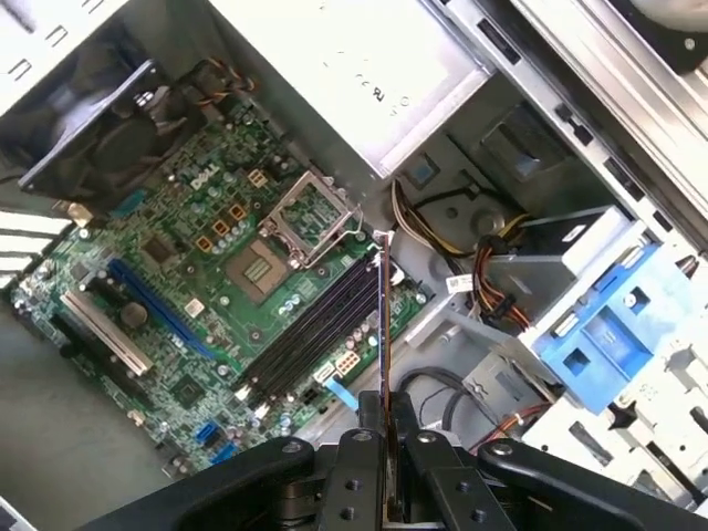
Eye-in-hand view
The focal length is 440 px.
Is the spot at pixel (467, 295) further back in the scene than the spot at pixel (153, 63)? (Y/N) Y.
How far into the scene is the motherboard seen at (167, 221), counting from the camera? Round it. Roughly 14 inches.
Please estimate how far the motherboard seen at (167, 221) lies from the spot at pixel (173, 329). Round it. Roughly 3 inches.
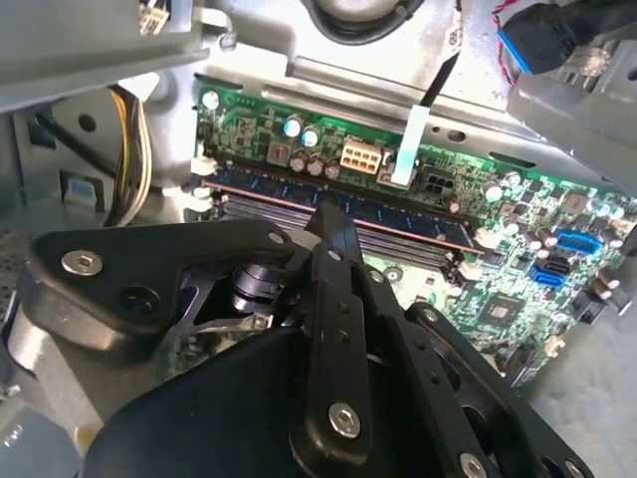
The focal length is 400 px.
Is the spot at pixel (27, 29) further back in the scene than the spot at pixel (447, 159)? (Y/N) N.
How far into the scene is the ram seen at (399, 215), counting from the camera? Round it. Roughly 8 inches.
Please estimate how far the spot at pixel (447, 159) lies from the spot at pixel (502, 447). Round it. Roughly 6 inches.
